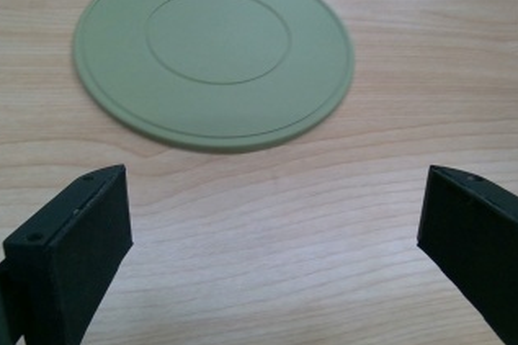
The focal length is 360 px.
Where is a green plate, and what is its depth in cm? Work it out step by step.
Location: (214, 56)
Endpoints: (75, 59), (352, 59)
Apparent size = 352 - 75 = 277 px
True size ≈ 15.2 cm
Depth = focal length * true size / apparent size = 360 * 15.2 / 277 = 19.8 cm
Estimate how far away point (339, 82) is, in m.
0.193
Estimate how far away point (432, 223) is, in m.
0.092
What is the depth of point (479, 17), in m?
0.249
